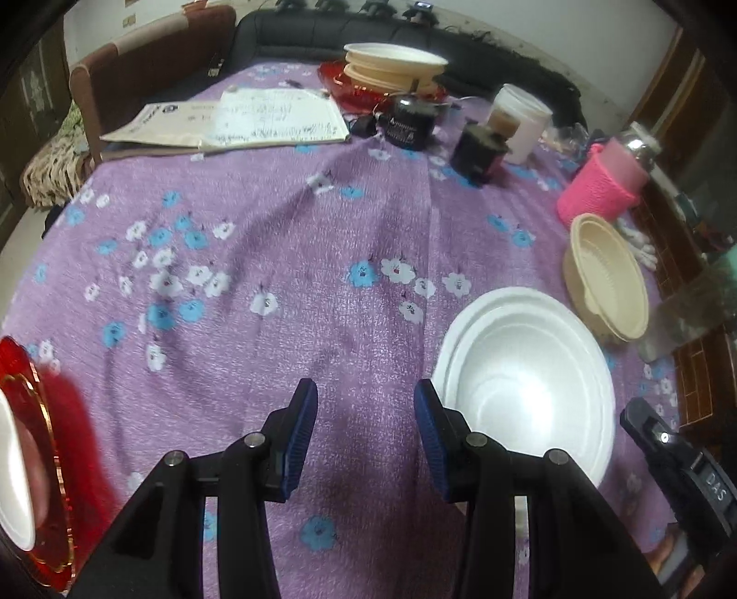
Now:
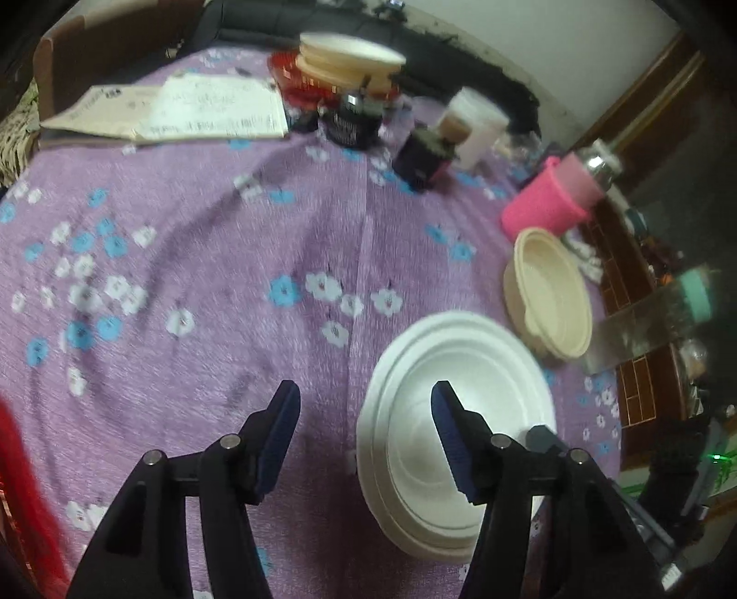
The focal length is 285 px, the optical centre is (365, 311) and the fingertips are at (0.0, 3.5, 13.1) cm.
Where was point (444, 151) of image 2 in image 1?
[496, 144]
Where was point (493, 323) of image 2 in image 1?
[549, 299]
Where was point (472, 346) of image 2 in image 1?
[532, 321]
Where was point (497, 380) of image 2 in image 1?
[557, 355]
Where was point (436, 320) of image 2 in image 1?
[497, 296]
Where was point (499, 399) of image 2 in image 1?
[559, 374]
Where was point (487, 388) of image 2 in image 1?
[547, 362]
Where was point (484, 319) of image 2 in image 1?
[541, 294]
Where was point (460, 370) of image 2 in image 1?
[522, 345]
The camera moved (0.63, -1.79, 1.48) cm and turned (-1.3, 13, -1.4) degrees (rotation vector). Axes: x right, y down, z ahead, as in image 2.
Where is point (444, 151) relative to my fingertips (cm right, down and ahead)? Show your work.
Match in image 1: (496, 144)
Lens distortion: too large to triangulate
Estimated depth ≈ 25.4 cm
Right of the camera ≈ 8.2 cm
Down from the camera ≈ -16.7 cm
From the fingertips = (right, down, depth) - fingertips = (8.2, -16.7, 25.4) - (0.0, 3.5, 13.1) = (8.2, -20.2, 12.3) cm
Is that point where the fingertips would close? no
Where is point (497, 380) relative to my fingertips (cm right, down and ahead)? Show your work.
Match in image 1: (557, 355)
Lens distortion: large, but it mostly cancels out here
Corrected for the turn = (557, 355) rotated by (1.3, -13, 1.4) degrees = (473, 347)
Shift in y = 347 - 380 = -33 px
Pixels from centre = 347 - 311 = 36 px
Depth = (focal length × move down - pixels from centre × move ahead) / shift = (285 × (-1.79) - 36 × 1.48) / (-33) = (-510.15 - 53.28) / (-33) = -563.43 / (-33) = 17.1 cm
Right of the camera ≈ 8.8 cm
Down from the camera ≈ 4.6 cm
From the fingertips = (right, down, depth) - fingertips = (8.8, 4.6, 17.1) - (0.0, 3.5, 13.1) = (8.8, 1.1, 4.0) cm
Is that point where the fingertips would close? no
